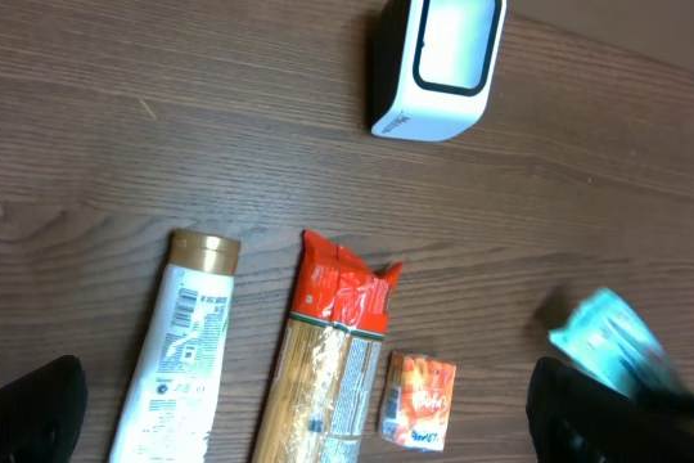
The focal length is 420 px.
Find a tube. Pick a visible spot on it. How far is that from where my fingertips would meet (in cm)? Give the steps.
Where the fingertips would meet: at (297, 381), depth ≈ 9.5 cm
Tube: at (169, 409), depth ≈ 28.5 cm
Ahead = object depth - fingertip depth = 28.5 - 9.5 = 19.0 cm
Right of the fingertips ≈ -9.0 cm
Down from the fingertips ≈ 8.7 cm
Total distance = √(ahead² + right² + down²) = √(19.0² + (-9.0)² + 8.7²) = 22.8 cm
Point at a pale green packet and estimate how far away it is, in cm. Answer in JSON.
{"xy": [598, 340], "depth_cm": 38.7}
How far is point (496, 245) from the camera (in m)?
0.430
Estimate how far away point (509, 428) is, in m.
0.423
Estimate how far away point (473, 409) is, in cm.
40.9
